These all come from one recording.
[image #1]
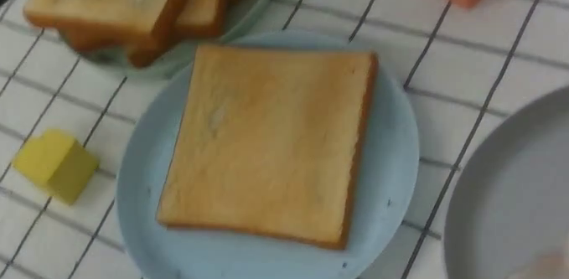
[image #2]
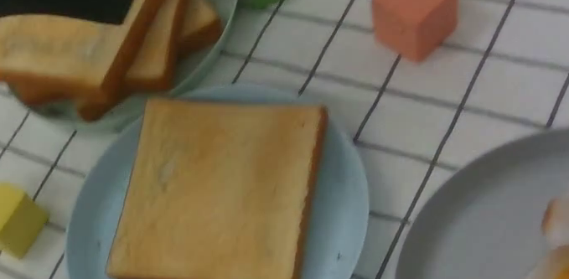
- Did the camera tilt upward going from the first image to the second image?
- yes
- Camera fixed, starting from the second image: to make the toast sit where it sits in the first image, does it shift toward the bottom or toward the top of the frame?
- toward the top
